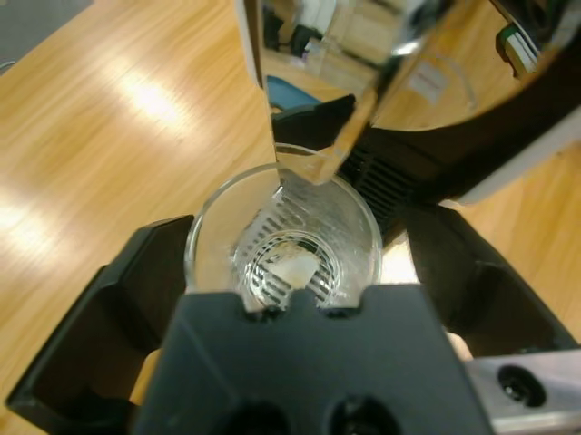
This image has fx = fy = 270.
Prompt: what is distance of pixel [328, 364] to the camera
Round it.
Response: approx. 4cm

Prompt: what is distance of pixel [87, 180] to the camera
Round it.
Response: approx. 23cm

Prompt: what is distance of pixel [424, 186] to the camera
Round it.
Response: approx. 10cm

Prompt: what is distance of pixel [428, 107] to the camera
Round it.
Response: approx. 6cm

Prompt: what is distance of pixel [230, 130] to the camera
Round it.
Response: approx. 24cm

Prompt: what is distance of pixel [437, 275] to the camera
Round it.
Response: approx. 9cm

